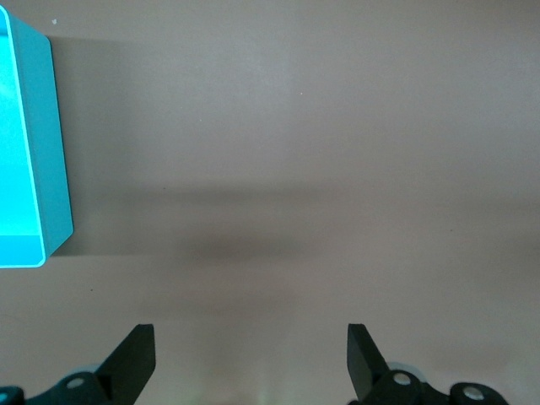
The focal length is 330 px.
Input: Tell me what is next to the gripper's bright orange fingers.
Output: The fingers are black, not orange.
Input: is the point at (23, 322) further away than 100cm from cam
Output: No.
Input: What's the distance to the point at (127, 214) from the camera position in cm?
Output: Roughly 54cm.
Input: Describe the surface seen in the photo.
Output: It is a plain, smooth, greyish-beige surface with soft shadows.
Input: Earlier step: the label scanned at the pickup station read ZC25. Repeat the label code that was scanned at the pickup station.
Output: The scanned label code was ZC25.
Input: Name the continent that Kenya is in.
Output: Africa
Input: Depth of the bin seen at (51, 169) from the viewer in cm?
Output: Roughly 46cm.
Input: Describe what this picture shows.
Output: A bright blue open container sits partly in view at the left of a plain greyish surface, with two black gripper fingers at the bottom edge.
